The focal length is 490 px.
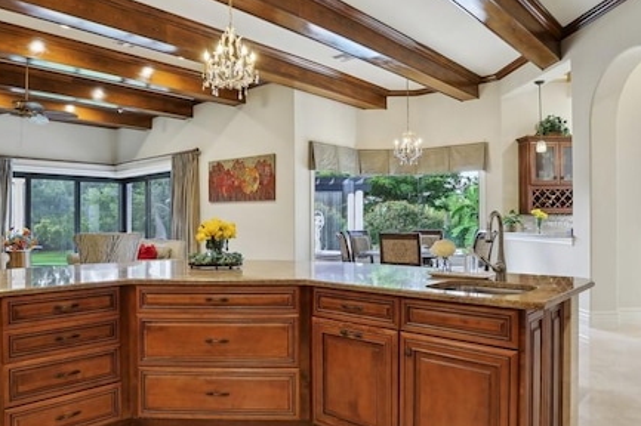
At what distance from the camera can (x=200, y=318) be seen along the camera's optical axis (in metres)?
2.69

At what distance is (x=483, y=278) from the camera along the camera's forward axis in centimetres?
258

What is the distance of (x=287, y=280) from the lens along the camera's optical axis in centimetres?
269

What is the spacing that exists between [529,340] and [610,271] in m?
4.41

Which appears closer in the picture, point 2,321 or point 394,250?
point 2,321

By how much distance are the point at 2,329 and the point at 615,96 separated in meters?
6.19

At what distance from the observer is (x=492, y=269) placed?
2.74 m

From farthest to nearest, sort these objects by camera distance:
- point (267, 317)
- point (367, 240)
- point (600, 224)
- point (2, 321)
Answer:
1. point (367, 240)
2. point (600, 224)
3. point (267, 317)
4. point (2, 321)

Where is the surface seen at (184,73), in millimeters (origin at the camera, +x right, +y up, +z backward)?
(-1931, 1962, -6845)

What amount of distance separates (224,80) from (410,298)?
213cm

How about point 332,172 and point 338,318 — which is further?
point 332,172

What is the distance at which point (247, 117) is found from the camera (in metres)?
7.73

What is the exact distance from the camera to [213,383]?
2691 mm

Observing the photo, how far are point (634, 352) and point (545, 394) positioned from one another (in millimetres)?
3058

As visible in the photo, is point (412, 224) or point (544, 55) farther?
point (412, 224)

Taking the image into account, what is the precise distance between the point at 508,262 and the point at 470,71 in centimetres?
278

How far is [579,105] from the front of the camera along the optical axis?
5896 mm

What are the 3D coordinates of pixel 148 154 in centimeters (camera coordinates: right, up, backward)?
(-342, 116, -950)

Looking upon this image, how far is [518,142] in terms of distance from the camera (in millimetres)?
7609

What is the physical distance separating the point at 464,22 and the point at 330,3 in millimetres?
1588

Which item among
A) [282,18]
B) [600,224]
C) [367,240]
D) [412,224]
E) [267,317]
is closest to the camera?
[267,317]

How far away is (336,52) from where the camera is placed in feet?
20.3

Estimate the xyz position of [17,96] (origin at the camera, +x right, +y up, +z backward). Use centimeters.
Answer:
(-499, 191, -766)
